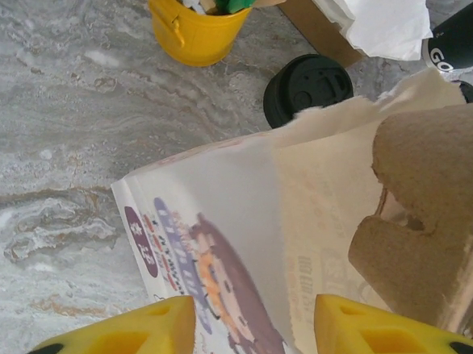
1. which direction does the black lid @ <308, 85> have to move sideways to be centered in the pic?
left
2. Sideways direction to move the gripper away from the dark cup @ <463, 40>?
left
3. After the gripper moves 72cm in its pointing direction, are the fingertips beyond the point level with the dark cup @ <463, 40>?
Yep.
